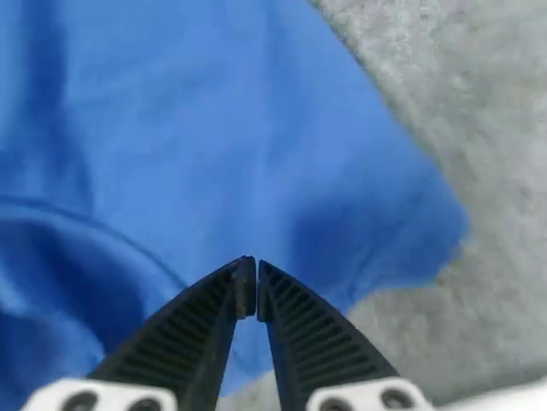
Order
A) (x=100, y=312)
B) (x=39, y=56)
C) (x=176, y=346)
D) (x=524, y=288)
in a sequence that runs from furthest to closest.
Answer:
(x=524, y=288) → (x=100, y=312) → (x=39, y=56) → (x=176, y=346)

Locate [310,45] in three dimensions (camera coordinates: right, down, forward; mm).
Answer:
(12, -69, 168)

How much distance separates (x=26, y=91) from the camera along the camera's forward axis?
152 mm

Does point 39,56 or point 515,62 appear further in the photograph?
point 515,62

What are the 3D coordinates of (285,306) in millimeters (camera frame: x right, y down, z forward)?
(1, 28, 108)

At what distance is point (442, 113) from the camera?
18.3cm

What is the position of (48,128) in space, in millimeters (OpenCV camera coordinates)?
(-94, -31, 156)

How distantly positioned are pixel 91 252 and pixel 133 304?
0.098 feet

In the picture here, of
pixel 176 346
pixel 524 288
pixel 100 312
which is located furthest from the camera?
pixel 524 288

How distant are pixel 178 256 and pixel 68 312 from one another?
0.172 feet

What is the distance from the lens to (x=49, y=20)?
0.487ft

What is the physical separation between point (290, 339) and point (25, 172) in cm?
13.2

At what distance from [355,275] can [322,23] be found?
11.7cm

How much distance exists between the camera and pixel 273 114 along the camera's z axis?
170 mm

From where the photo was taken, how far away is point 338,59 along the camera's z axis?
0.171 meters

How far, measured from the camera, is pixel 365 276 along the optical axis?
0.190m

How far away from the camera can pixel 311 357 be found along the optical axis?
3.45 inches

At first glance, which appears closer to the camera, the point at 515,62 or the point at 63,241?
the point at 63,241

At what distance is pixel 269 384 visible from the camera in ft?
0.632

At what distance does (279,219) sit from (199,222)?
36 mm

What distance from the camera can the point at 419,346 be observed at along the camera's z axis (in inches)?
7.97

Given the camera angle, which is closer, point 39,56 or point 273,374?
point 39,56

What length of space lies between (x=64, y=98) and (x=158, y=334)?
113mm
